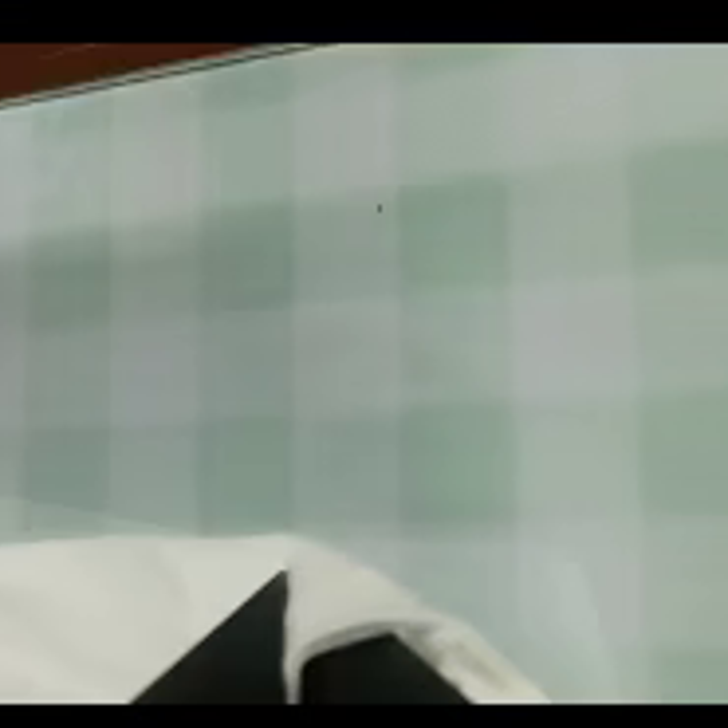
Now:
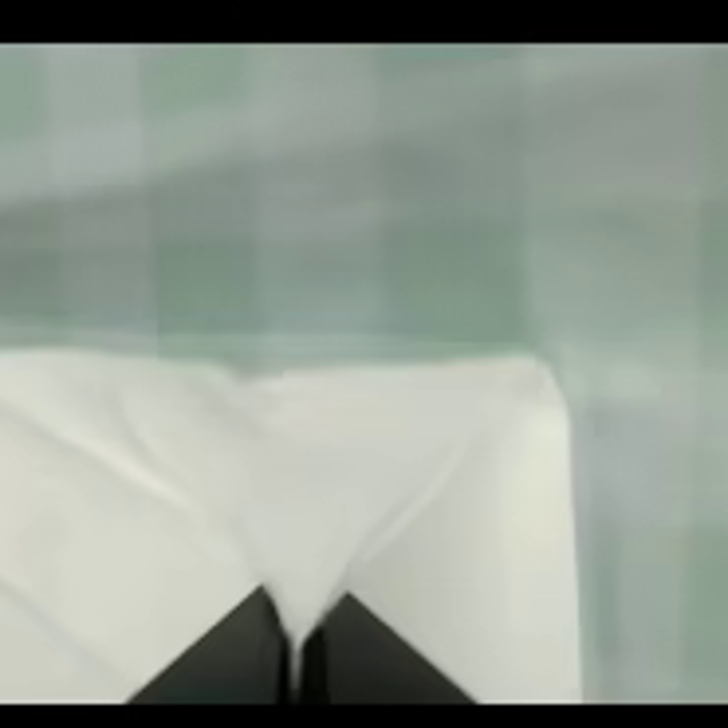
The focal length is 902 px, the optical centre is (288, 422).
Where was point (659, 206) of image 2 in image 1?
[621, 381]
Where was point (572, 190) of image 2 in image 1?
[560, 370]
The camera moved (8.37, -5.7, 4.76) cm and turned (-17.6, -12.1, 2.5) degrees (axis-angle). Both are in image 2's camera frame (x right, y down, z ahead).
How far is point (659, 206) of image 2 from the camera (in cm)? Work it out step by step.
In image 1: (621, 381)
Lens distortion: small
Without the rotation = (621, 381) rotated by (17.6, 12.1, -2.5) degrees = (887, 44)
Disparity in x = 887 - 659 = 228 px
Pixels from centre = 887 - 288 = 599 px
Depth = (focal length * move right - pixels from centre * move ahead) / disparity = (902 * 8.37 - 599 * 4.76) / 228 = (7549.74 - 2851.24) / 228 = 4698.5 / 228 = 20.6 cm
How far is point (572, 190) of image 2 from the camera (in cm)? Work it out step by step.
In image 1: (560, 370)
Lens distortion: small
Without the rotation = (560, 370) rotated by (17.6, 12.1, -2.5) degrees = (808, 37)
Disparity in x = 808 - 572 = 236 px
Pixels from centre = 808 - 288 = 520 px
Depth = (focal length * move right - pixels from centre * move ahead) / disparity = (902 * 8.37 - 520 * 4.76) / 236 = (7549.74 - 2475.2) / 236 = 5074.54 / 236 = 21.5 cm
